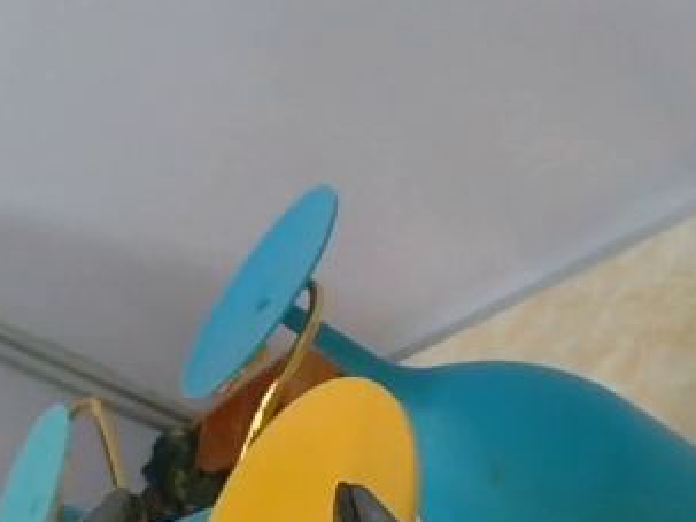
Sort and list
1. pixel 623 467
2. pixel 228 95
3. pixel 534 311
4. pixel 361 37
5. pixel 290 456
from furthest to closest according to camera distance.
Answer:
pixel 534 311, pixel 228 95, pixel 361 37, pixel 623 467, pixel 290 456

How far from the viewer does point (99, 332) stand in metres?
0.991

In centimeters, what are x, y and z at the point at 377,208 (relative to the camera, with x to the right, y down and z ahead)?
(2.1, -3.8, 76.6)

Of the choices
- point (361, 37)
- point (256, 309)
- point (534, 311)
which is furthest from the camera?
point (534, 311)

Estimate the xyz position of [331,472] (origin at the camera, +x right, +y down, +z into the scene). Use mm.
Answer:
(-3, 41, 188)

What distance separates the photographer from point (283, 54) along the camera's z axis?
2.156 ft

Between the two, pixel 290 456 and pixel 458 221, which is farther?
pixel 458 221

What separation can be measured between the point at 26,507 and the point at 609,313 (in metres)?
0.444

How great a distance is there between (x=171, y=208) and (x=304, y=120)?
0.536ft

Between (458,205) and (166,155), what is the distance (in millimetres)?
222

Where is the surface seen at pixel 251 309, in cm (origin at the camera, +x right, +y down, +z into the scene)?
(-2.9, 1.5, 29.4)

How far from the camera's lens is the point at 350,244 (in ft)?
2.660

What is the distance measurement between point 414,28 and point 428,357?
312 millimetres

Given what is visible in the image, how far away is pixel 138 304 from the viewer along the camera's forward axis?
3.085 ft

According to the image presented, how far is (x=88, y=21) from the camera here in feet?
2.167

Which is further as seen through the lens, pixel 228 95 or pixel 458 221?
pixel 458 221

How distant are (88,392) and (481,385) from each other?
2.649ft

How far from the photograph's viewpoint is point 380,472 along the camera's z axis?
0.177m

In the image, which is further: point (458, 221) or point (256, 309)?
point (458, 221)

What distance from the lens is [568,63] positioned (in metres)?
0.628

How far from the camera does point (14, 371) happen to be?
1.021 m

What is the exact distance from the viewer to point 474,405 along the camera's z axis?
312mm

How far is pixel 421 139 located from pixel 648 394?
0.229m
